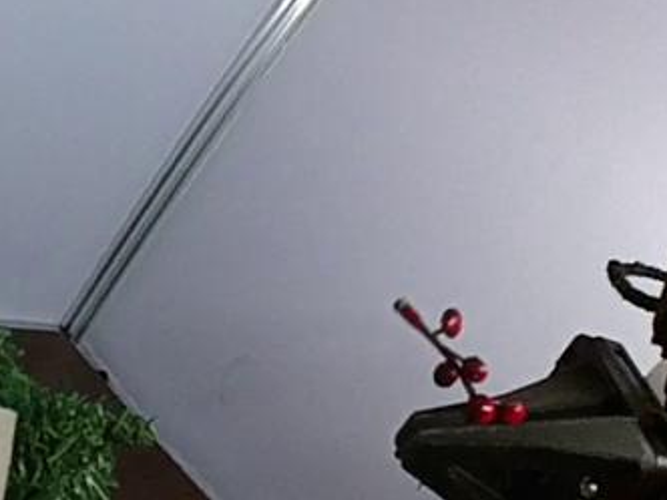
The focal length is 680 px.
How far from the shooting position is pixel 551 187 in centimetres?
75.1

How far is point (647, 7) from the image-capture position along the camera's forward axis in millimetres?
734

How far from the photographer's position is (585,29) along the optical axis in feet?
2.497

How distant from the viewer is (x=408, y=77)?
83.5 cm

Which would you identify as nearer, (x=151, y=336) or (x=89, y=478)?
(x=89, y=478)

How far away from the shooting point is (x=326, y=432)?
798 millimetres

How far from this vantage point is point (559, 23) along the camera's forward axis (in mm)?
774

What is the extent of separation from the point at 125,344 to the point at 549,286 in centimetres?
58.2

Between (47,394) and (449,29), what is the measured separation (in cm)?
73.0

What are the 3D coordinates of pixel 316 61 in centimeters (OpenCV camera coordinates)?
(-2.0, -25.4, 88.8)

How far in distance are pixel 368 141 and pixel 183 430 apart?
452 mm

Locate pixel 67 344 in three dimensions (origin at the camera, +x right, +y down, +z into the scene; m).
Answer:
(-0.361, 0.131, 0.866)

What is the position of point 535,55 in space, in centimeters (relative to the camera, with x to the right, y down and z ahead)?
(25.0, -23.3, 78.0)

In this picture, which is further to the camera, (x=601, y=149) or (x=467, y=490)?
(x=601, y=149)

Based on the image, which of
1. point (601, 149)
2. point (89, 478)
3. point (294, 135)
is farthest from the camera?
point (294, 135)

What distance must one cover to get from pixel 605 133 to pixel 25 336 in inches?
29.92

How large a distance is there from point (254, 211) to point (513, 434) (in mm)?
710

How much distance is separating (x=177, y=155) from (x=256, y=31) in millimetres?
207

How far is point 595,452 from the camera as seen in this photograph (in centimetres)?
20.0

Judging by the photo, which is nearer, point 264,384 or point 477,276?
point 477,276

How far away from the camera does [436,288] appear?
781 mm

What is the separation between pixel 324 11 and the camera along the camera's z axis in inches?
35.29

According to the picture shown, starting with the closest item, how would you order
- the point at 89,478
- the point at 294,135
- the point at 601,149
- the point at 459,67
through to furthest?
the point at 89,478 < the point at 601,149 < the point at 459,67 < the point at 294,135
